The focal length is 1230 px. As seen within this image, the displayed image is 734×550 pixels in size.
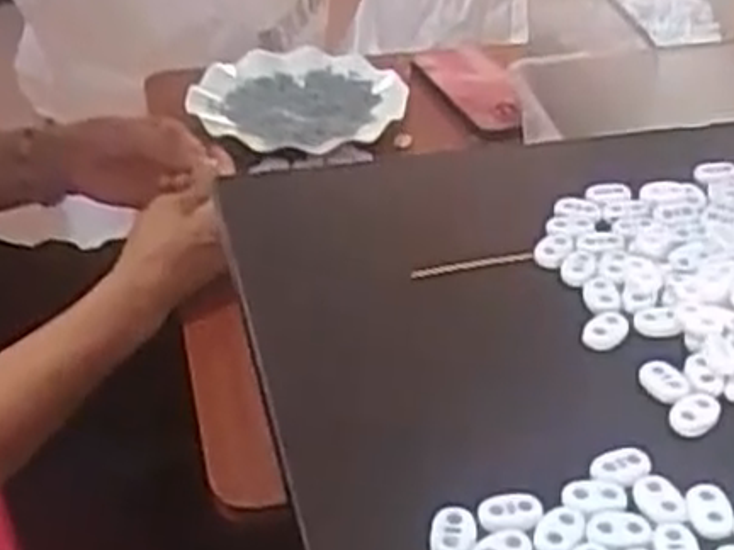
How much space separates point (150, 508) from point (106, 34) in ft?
2.40

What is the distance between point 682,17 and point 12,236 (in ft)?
2.23

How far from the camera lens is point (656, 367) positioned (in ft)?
1.55

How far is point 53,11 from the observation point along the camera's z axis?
1.51m

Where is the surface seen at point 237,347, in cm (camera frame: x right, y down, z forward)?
(-8.1, 4.5, 77.6)

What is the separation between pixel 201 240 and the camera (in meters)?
0.84

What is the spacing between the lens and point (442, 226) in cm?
56.6

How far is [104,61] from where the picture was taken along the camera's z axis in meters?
1.52

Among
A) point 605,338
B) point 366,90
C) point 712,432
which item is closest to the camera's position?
point 712,432

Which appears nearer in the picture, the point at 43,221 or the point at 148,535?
the point at 148,535

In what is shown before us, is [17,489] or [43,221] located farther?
[43,221]

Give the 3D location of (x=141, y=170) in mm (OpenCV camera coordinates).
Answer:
(-168, -78, 936)

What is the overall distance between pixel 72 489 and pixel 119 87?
70.0cm

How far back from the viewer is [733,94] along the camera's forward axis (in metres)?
0.91

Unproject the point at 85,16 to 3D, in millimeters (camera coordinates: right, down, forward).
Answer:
(-333, -308, 1491)

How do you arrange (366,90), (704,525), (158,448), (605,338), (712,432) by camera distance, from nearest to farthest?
(704,525)
(712,432)
(605,338)
(158,448)
(366,90)

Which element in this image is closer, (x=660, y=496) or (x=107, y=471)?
(x=660, y=496)

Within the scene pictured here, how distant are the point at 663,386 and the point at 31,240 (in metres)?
0.80

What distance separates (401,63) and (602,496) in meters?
0.85

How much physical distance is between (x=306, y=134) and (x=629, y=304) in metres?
0.58

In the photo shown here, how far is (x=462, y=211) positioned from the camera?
0.58 meters

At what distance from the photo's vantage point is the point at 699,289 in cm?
50.7

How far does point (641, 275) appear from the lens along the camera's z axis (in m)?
0.52
